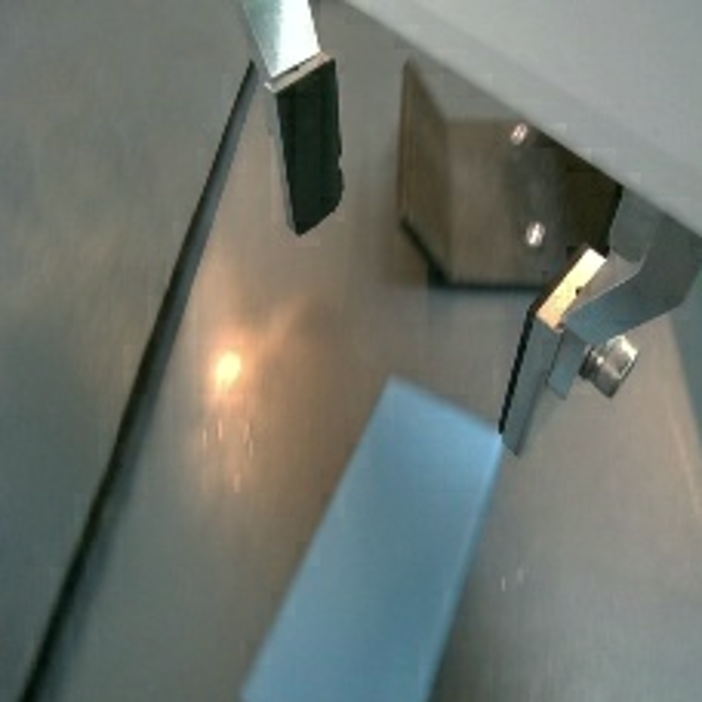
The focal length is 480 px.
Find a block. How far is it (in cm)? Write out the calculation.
Pixel: (343, 678)
Edge pixels: (309, 554), (451, 620)
Span in the image = √((451 - 309)² + (620 - 554)²) = 157 px
True span ≈ 4.8 cm
Distance = focal length · true span / span in the image = 480 · 4.8 / 157 = 14.7 cm
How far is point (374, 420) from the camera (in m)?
0.182
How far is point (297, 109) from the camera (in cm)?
15.1
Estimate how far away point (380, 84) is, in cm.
36.1
